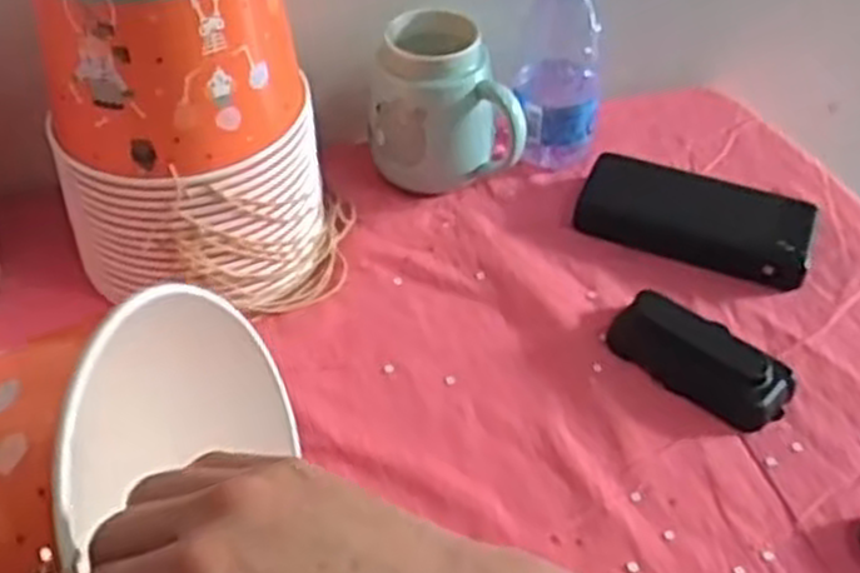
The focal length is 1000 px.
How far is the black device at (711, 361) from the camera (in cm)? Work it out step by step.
Endpoints: (616, 315), (784, 413)
True size ~ 11.7 cm
Size in the image = sqrt((784 - 616)**2 + (413 - 315)**2) = 194 px
Depth = focal length * true size / size in the image = 1000 * 11.7 / 194 = 60.3 cm
